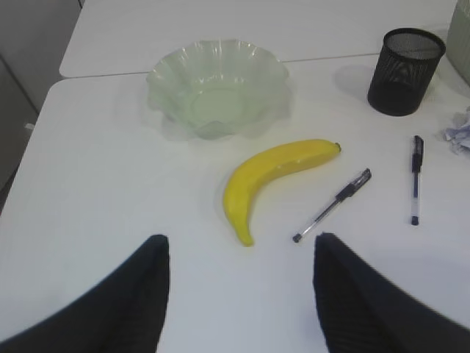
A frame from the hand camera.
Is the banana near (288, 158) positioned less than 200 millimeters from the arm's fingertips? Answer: No.
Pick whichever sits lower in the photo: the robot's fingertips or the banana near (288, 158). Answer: The robot's fingertips.
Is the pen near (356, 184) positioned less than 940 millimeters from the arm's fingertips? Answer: Yes.
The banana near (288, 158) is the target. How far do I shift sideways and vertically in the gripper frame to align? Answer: 65 millimeters right; 90 millimeters down.
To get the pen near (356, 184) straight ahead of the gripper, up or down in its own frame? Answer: Down.
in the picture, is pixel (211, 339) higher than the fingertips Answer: No.
